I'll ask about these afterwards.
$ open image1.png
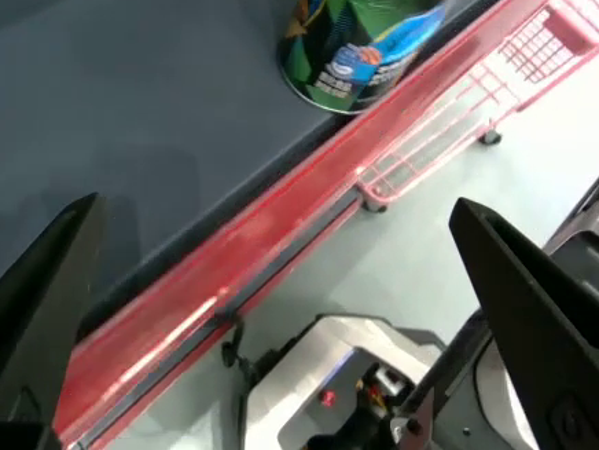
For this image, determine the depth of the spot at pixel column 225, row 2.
About 25.4 centimetres.
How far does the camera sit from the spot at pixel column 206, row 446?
About 101.9 centimetres.
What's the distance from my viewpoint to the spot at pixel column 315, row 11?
About 20.3 centimetres.
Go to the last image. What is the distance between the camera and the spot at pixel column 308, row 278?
About 125.6 centimetres.
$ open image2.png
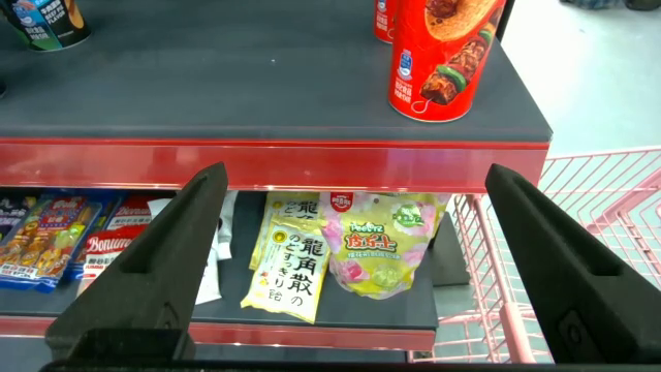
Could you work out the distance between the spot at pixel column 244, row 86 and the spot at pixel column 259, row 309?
About 42.3 centimetres.
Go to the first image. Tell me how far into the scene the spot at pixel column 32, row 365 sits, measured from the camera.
About 7.9 centimetres.
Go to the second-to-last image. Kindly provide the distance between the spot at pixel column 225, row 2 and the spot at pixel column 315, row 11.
About 7.7 centimetres.
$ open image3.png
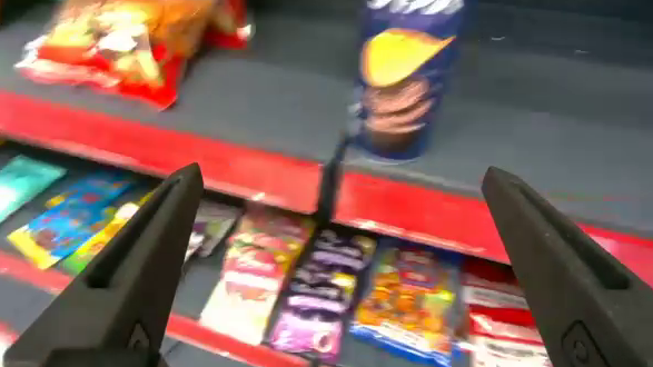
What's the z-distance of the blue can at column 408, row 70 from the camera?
About 23.6 centimetres.
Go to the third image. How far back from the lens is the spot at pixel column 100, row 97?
About 34.6 centimetres.
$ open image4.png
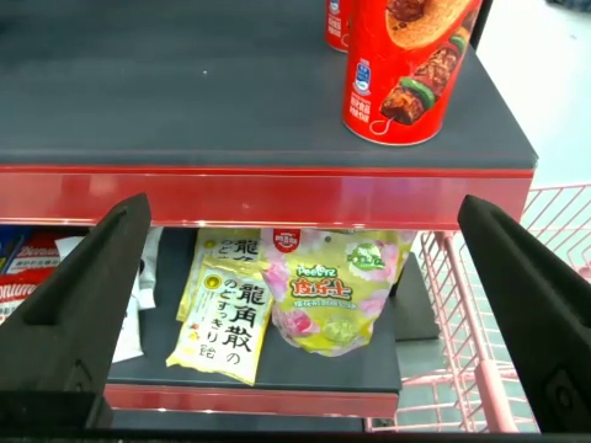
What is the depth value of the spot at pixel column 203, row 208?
About 25.8 centimetres.
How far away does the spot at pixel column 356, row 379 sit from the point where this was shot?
About 57.8 centimetres.
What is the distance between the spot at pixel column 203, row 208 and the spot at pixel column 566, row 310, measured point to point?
About 20.9 centimetres.
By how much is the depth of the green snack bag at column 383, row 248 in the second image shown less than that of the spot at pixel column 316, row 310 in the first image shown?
72.2 centimetres.
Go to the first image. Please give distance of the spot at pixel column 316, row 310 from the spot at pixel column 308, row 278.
About 8.9 centimetres.
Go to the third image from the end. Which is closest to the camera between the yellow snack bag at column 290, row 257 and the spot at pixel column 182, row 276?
The spot at pixel column 182, row 276.
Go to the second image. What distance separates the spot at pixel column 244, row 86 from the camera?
About 29.5 centimetres.
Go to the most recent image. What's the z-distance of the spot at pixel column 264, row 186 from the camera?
About 25.1 centimetres.
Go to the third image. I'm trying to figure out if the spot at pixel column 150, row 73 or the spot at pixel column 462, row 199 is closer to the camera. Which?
The spot at pixel column 462, row 199.
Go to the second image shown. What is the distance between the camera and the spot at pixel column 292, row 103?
About 27.3 centimetres.
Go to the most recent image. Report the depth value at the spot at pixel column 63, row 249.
About 64.2 centimetres.
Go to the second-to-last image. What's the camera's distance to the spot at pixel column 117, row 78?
About 34.7 centimetres.
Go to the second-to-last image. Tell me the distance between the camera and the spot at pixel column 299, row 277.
About 65.5 centimetres.
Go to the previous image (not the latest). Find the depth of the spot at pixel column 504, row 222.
About 11.5 centimetres.
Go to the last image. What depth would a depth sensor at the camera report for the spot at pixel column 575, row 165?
About 188.7 centimetres.
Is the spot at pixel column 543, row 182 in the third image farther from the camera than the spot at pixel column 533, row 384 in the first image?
Yes.
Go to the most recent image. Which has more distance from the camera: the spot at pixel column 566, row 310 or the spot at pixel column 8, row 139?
The spot at pixel column 8, row 139.
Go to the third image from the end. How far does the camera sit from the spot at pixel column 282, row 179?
About 26.1 centimetres.
